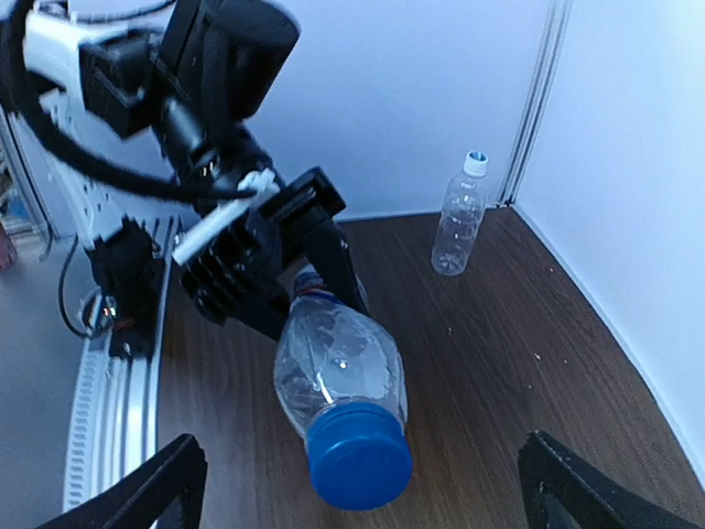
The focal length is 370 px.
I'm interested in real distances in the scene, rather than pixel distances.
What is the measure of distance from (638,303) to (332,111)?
620mm

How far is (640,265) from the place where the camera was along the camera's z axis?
0.50 metres

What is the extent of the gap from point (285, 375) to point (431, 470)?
0.33m

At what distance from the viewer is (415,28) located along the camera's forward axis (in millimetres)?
529

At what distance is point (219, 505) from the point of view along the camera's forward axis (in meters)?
0.32

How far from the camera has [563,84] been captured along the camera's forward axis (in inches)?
23.51

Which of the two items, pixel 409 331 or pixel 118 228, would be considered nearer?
pixel 118 228

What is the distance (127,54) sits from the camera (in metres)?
0.18

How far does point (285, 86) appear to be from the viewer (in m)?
0.55

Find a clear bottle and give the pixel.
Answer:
(335, 369)

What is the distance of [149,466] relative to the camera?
2.77 inches

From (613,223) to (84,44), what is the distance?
0.74m

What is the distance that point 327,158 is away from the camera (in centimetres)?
66.5

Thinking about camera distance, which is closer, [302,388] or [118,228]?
[302,388]

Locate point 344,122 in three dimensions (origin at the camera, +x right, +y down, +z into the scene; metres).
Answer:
(-0.024, -0.244, 0.625)

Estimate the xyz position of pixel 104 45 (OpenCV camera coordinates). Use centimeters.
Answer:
(-17.7, -15.1, 18.8)

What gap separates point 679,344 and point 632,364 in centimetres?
8.6

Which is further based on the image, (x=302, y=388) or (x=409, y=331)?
(x=409, y=331)
